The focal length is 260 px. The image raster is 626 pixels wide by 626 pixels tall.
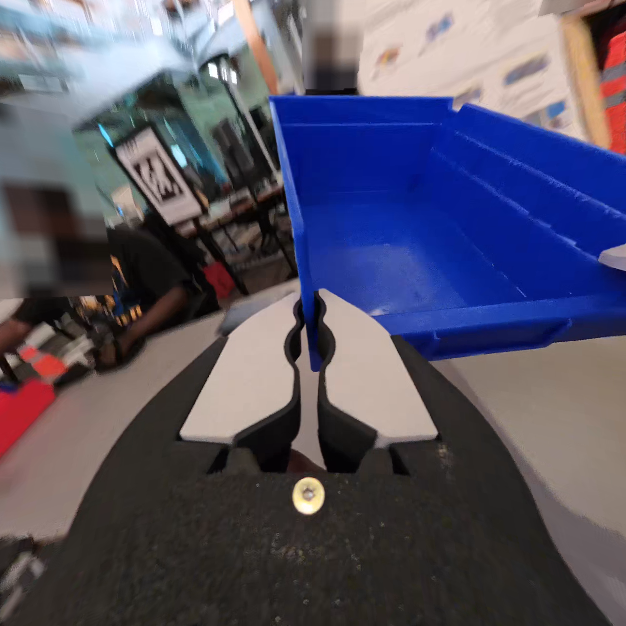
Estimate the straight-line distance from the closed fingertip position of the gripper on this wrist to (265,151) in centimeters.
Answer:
366.0

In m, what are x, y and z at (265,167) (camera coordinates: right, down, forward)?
(-0.507, -1.545, 2.788)

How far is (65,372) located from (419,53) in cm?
136.8

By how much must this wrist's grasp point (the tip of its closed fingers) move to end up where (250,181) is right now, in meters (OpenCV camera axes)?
(-0.440, -0.914, 1.705)

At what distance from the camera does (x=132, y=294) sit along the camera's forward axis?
1068 mm

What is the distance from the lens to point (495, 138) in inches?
9.85

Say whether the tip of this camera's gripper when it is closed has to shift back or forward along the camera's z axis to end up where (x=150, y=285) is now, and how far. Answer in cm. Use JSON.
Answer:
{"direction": "forward", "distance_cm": 94.4}

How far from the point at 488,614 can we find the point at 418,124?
0.386m

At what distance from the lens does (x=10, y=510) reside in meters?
0.571

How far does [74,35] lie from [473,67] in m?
5.109

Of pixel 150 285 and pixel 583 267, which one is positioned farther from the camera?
pixel 150 285

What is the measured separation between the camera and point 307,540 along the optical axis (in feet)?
0.143

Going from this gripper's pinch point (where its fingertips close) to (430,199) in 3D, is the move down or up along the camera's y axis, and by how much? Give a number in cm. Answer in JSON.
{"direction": "up", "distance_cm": 13.6}

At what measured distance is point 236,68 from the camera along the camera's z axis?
4.137m

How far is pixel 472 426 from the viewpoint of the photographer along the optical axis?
0.214 ft

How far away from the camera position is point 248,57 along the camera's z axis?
414.5 centimetres

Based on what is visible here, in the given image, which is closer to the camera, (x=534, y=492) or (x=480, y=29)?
(x=534, y=492)

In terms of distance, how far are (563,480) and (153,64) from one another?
5820 mm

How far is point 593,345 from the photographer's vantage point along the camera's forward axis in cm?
32.6

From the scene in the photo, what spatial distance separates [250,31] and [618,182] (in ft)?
17.230

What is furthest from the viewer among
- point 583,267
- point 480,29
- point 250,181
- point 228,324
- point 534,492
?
point 250,181

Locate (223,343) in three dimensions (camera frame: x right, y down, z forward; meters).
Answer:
(-0.031, 0.011, 0.091)

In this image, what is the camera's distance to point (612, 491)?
234 mm

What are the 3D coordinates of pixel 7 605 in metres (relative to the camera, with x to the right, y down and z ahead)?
(-0.456, 0.436, 0.391)

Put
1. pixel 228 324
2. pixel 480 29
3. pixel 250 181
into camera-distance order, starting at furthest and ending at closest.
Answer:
pixel 250 181 → pixel 228 324 → pixel 480 29

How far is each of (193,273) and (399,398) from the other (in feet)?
4.889

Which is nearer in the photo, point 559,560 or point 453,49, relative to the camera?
point 559,560
